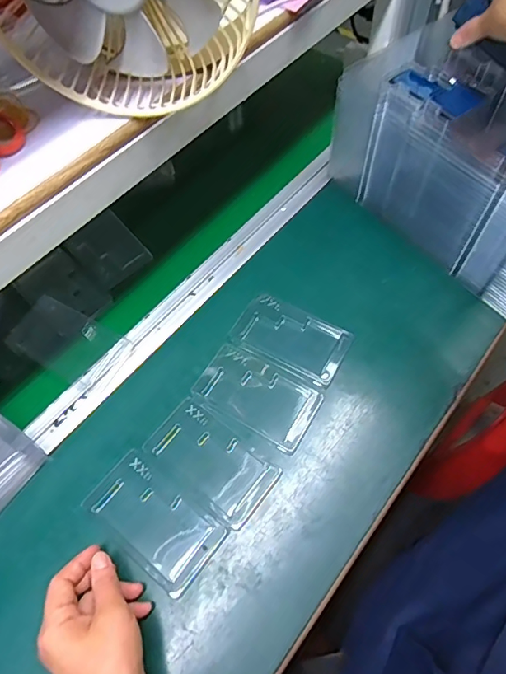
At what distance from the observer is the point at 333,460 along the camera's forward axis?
47.0 centimetres

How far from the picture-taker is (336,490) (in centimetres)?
45.6

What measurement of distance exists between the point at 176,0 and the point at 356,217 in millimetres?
370

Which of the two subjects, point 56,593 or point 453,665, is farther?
point 56,593

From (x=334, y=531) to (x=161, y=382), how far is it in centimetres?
24.1

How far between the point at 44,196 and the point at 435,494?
815mm

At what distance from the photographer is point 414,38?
61.6 centimetres

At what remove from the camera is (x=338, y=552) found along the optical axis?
427 mm

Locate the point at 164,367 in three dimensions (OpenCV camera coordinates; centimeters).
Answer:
(-10.4, 3.6, 54.3)

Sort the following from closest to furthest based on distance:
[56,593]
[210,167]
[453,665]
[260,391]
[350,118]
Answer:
[453,665] → [56,593] → [260,391] → [350,118] → [210,167]

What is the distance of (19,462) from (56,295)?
21.5 centimetres

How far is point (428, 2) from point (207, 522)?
2.268 feet

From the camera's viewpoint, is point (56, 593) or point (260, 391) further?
point (260, 391)

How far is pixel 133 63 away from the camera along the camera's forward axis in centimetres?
37.0

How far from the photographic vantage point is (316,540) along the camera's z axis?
1.425 ft

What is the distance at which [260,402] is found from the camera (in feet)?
1.639

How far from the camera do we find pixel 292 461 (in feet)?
1.543

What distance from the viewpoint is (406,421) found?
1.625 feet

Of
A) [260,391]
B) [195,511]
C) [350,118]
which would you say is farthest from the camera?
[350,118]

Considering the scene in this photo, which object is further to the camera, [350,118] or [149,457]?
[350,118]

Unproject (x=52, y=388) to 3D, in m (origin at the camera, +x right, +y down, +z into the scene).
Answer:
(-0.227, 0.058, 0.525)

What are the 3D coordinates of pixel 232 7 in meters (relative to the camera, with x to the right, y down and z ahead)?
(-0.015, -0.251, 0.352)

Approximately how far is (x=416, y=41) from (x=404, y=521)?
2.013 ft
